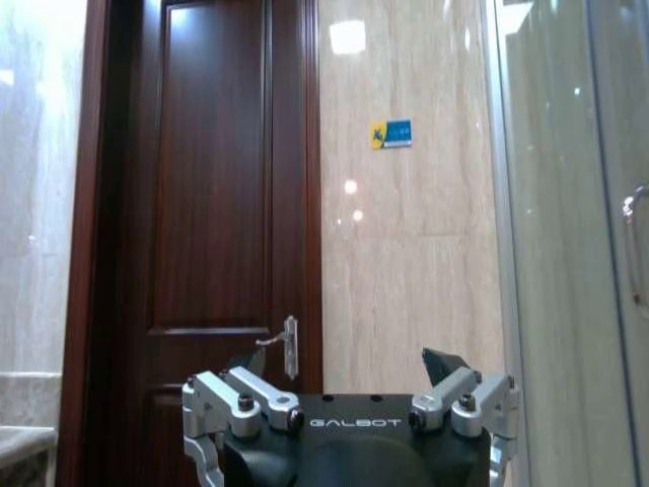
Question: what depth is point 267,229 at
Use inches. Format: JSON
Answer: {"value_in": 43.7}

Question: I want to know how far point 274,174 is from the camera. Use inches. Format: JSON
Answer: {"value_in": 44.4}

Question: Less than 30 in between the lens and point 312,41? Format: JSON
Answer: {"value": false}

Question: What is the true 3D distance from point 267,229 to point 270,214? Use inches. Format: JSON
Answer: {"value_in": 1.6}

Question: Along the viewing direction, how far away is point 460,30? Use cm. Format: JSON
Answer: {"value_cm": 101.9}

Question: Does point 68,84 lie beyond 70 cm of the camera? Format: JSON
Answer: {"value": true}

